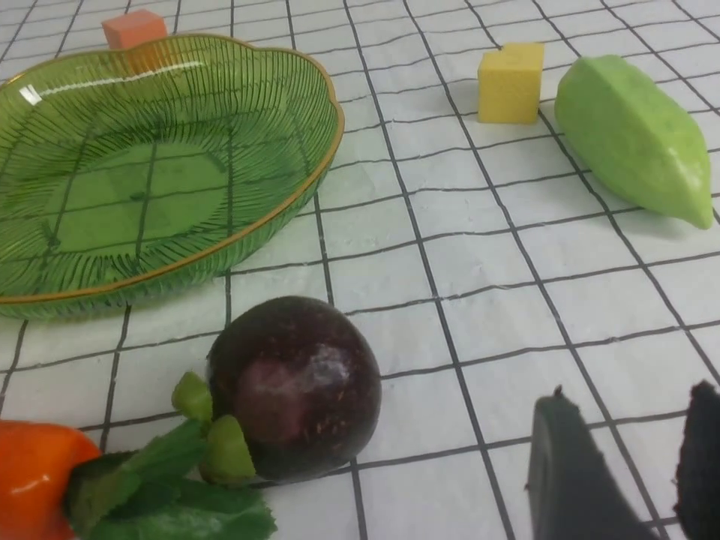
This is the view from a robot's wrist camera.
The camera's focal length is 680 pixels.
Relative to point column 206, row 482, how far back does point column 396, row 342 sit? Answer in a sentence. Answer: Seen from the camera, point column 396, row 342 lies further off than point column 206, row 482 by about 5.6 cm.
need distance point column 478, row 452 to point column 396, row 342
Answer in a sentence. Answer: From point column 478, row 452 to point column 396, row 342 it is 6.3 cm.
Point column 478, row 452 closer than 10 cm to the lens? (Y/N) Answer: N
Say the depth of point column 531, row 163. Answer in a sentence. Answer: From the lens, point column 531, row 163 is about 37.9 cm away.
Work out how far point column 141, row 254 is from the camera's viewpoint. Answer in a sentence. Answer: Point column 141, row 254 sits 35.8 cm from the camera.
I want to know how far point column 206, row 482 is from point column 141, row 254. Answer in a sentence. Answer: Going straight from point column 206, row 482 to point column 141, row 254 covers 15.9 cm.
